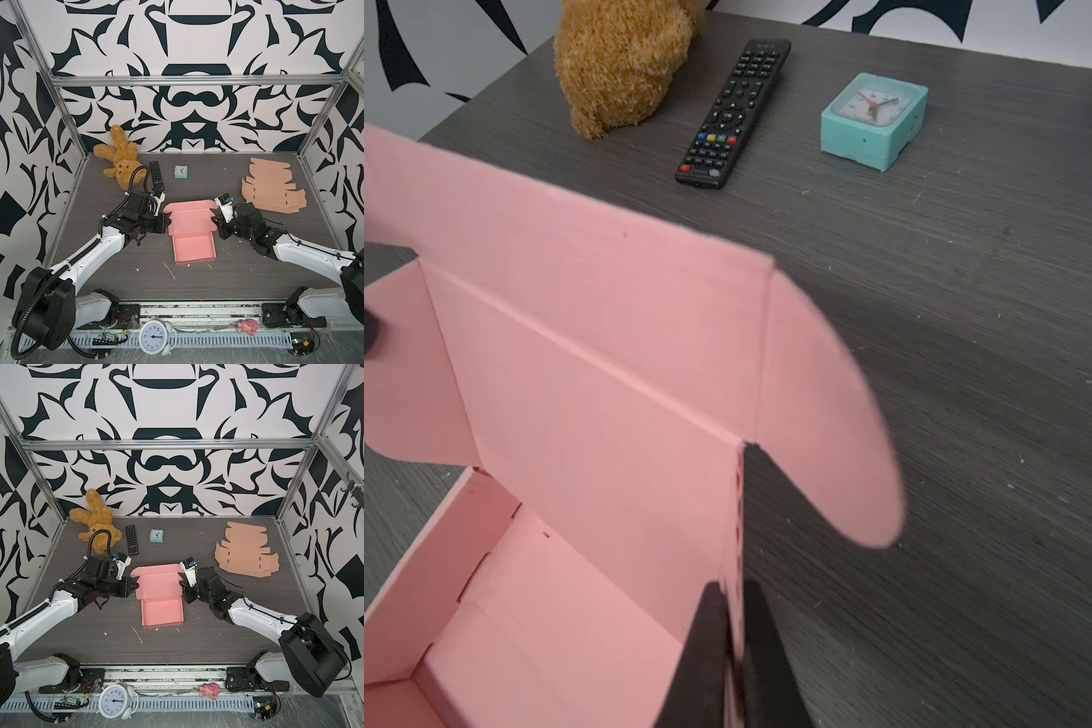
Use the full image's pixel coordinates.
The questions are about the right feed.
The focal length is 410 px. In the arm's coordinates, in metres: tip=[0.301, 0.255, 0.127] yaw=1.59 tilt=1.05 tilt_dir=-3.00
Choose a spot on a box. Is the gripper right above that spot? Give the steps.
Box: at (587, 378)
Where the gripper would land: (780, 624)
Offset right in the image: about -0.033 m
Offset up in the image: about 0.048 m
Image right, in the arm's axes = (cos(yaw), sin(yaw)) = (cos(1.59), sin(1.59)) = (-0.019, 1.000)
Image up, in the arm's axes = (-sin(yaw), cos(yaw)) = (-1.000, -0.019)
Move = offset right * image right + offset up * image up = -0.033 * (-0.019, 1.000) + 0.048 * (-1.000, -0.019) = (-0.047, -0.034) m
New position = tip + move = (0.301, 0.255) + (-0.047, -0.034) = (0.254, 0.221) m
Length of the move = sqrt((-0.047)^2 + (-0.034)^2) = 0.058 m
Lined up (within 0.02 m)? 0.058 >= 0.02, so no
